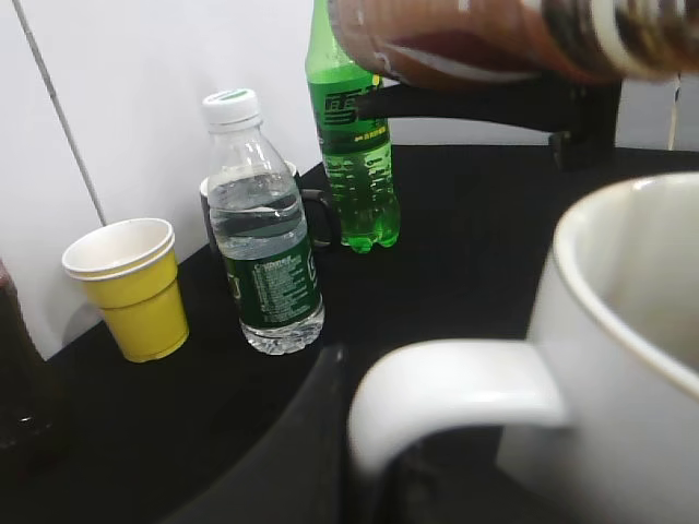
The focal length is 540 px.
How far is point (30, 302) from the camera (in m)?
0.391
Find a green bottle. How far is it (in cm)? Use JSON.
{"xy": [356, 142], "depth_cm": 44.3}
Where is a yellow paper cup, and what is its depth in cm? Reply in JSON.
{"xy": [126, 285], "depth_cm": 35.1}
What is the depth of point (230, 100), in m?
0.312
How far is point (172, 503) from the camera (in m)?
0.274
